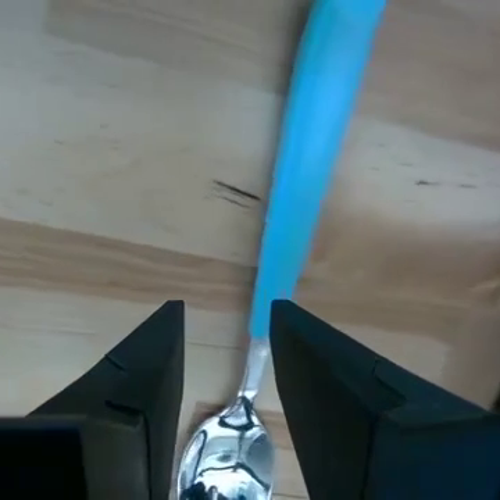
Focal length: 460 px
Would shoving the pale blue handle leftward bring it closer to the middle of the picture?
Yes
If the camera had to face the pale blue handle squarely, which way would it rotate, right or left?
Right
